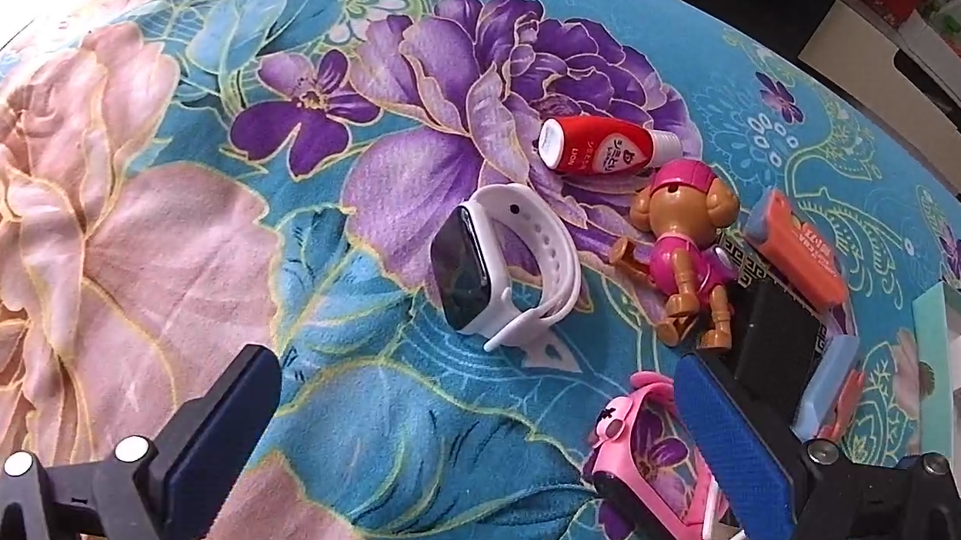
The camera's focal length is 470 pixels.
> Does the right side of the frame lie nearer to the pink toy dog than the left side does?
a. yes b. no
a
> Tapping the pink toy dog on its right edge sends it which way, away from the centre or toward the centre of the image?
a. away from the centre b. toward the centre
b
